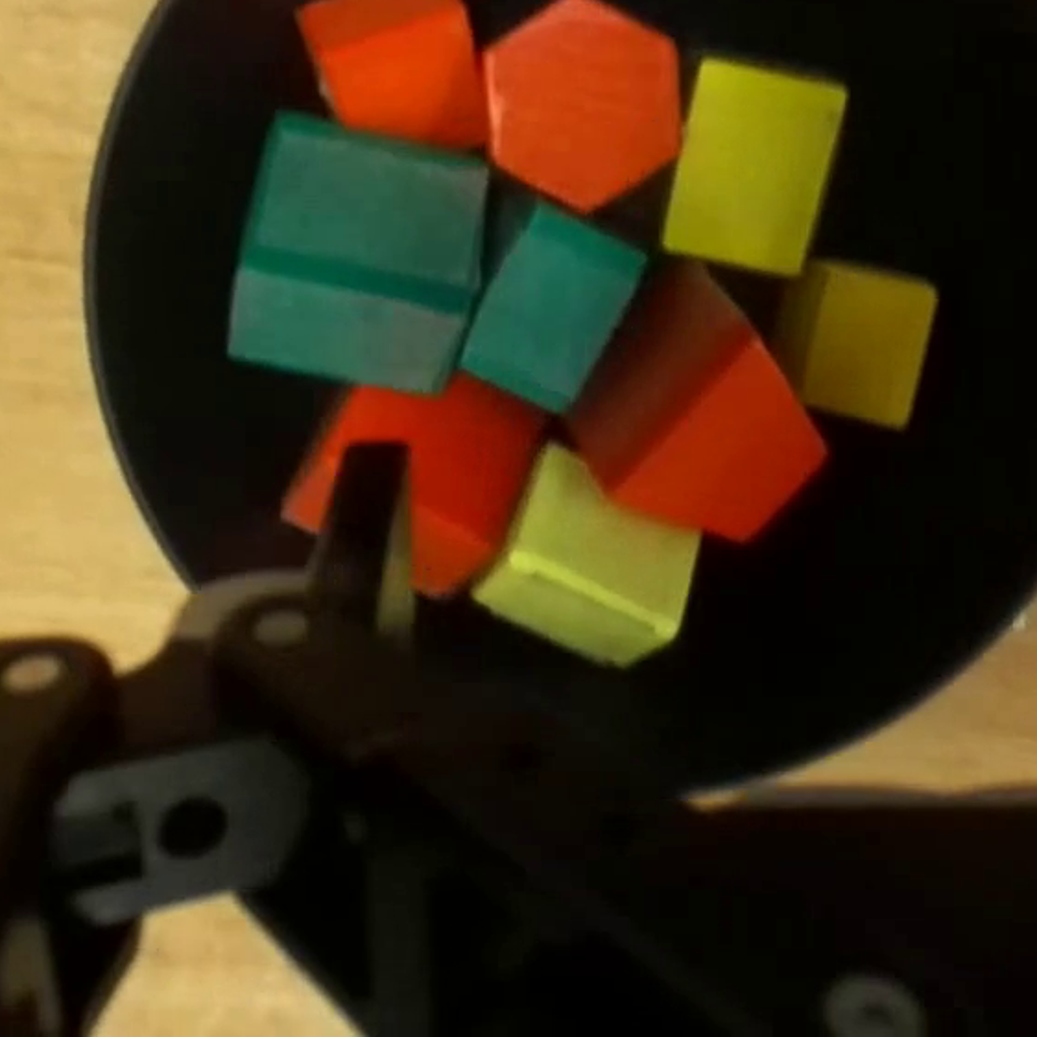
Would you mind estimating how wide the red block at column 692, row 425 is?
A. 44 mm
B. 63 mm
A
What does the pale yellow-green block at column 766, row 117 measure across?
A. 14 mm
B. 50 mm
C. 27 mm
C
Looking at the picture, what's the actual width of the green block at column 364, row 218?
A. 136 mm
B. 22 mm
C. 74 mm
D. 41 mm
D
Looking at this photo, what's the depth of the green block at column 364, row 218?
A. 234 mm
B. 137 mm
A
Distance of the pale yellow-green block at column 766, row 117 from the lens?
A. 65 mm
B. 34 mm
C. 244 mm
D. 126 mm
C
